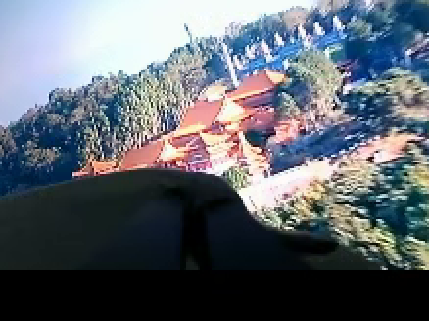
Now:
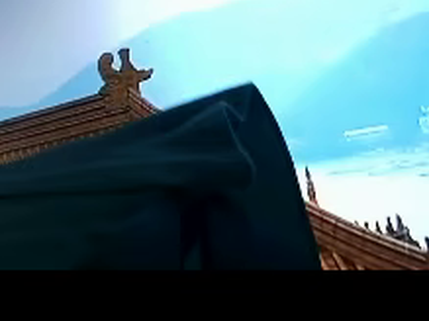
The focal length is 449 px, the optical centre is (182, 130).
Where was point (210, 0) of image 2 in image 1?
[276, 10]
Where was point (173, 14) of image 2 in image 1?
[242, 24]
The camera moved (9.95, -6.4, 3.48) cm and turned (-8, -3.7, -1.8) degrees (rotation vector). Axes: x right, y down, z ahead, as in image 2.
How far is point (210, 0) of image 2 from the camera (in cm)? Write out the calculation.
Same point in image 1: (276, 10)
Lens distortion: small
With the camera's turn undone = (276, 10) rotated by (8, 3.7, 1.8) degrees = (317, -59)
Disparity in x = 317 - 210 = 107 px
Pixels from centre = 317 - 182 = 135 px
Depth = (focal length * move right - pixels from centre * move ahead) / disparity = (449 * 9.95 - 135 * 3.48) / 107 = (4467.55 - 469.8) / 107 = 3997.75 / 107 = 37.4 cm
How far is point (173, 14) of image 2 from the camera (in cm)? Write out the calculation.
Same point in image 1: (242, 24)
Lens distortion: small
With the camera's turn undone = (242, 24) rotated by (8, 3.7, 1.8) degrees = (280, -44)
Disparity in x = 280 - 173 = 107 px
Pixels from centre = 280 - 182 = 98 px
Depth = (focal length * move right - pixels from centre * move ahead) / disparity = (449 * 9.95 - 98 * 3.48) / 107 = (4467.55 - 341.04) / 107 = 4126.51 / 107 = 38.6 cm
